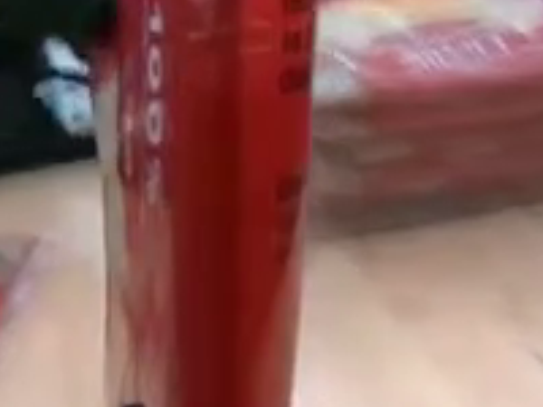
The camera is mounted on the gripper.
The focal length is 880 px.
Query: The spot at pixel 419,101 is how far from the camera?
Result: 41.1 centimeters
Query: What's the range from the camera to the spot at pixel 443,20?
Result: 44.3 centimeters
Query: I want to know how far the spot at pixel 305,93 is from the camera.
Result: 7.3 centimeters
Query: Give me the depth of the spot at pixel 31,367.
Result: 35.9 centimeters
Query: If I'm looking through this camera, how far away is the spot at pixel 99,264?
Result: 43.0 centimeters
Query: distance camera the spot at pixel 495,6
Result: 45.2 centimeters
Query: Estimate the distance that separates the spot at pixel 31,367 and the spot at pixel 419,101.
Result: 20.6 centimeters
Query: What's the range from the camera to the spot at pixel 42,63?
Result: 53.7 centimeters
